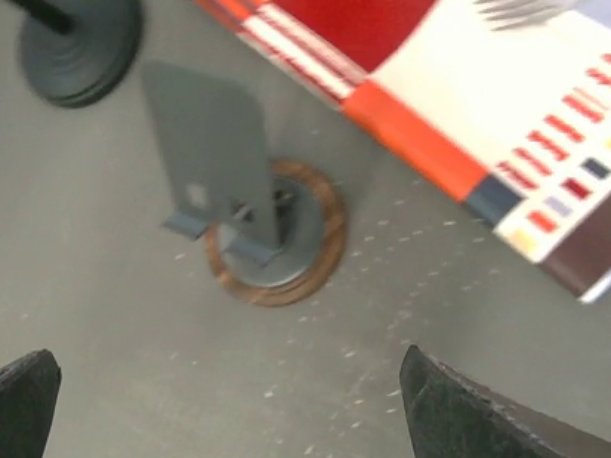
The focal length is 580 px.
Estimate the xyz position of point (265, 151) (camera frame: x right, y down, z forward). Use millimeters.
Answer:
(-18, -33, 255)

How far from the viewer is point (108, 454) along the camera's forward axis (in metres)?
0.381

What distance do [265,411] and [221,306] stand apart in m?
0.073

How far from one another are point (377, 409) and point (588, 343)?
115 millimetres

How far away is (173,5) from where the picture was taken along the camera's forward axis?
1.412ft

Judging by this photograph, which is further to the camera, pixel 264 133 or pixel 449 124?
pixel 449 124

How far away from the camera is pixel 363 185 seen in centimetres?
36.1

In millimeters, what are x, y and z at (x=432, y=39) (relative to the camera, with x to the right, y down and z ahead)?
(74, -111, 360)

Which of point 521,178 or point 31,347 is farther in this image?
point 31,347

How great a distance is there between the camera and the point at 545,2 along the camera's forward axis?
345mm

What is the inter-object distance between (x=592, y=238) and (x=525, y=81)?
0.309 ft

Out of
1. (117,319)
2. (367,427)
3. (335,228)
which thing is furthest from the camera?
(117,319)

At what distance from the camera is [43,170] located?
0.443 metres

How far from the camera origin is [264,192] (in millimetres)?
275

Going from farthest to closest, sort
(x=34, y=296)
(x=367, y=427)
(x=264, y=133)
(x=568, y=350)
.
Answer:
(x=34, y=296)
(x=367, y=427)
(x=568, y=350)
(x=264, y=133)

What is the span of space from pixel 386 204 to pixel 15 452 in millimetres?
273

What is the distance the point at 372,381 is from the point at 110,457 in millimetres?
192

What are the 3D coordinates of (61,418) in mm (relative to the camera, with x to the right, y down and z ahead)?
(-178, 138, 397)

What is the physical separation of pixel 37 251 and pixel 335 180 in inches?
9.38

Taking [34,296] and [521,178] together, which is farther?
[34,296]

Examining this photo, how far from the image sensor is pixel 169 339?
382mm

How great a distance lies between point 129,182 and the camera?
0.415 m

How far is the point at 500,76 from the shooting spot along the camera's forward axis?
34.5cm
